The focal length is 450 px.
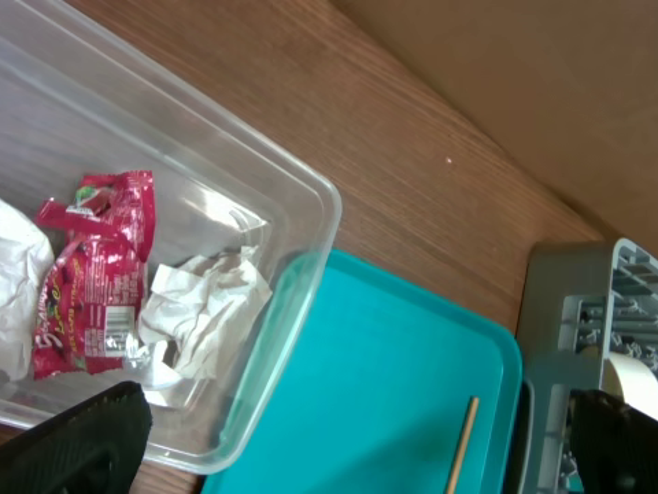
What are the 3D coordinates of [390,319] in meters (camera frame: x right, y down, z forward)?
(0.059, 0.069, 0.423)

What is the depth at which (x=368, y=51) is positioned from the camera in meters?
0.45

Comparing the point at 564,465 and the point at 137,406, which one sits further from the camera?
the point at 564,465

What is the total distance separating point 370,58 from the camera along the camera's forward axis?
1.484 feet

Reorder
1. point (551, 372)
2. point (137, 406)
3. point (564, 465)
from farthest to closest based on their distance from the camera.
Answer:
point (551, 372)
point (564, 465)
point (137, 406)

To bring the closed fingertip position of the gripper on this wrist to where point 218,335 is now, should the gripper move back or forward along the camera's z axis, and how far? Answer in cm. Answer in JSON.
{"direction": "forward", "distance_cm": 21.7}

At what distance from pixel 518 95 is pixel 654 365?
45.8 cm

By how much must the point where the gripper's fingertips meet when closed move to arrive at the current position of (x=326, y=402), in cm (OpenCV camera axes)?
(-0.7, 10.0, 28.9)

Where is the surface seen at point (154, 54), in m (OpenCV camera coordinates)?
(-0.136, -0.151, 0.359)

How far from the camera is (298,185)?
0.30m

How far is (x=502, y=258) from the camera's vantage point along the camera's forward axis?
50.9cm

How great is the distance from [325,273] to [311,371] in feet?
0.28

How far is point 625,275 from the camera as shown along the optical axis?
0.51m

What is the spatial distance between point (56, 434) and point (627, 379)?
0.47 meters

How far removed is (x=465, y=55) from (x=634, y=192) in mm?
271

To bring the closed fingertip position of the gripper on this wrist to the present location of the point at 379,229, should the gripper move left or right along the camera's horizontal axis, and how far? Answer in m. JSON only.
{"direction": "right", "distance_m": 0.043}

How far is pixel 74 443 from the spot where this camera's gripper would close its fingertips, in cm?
5.2

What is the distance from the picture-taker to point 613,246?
1.467ft

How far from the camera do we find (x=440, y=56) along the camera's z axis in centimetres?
44.5

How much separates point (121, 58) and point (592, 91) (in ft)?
1.30

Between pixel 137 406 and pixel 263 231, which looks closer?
pixel 137 406

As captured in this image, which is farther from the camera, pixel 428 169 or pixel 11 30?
pixel 428 169

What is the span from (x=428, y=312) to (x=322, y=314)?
11.8 centimetres

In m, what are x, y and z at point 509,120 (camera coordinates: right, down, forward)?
(0.202, -0.142, 0.484)

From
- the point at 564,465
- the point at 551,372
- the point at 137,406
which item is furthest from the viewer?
the point at 551,372

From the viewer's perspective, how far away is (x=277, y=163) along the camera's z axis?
0.29 meters

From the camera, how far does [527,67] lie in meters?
0.41
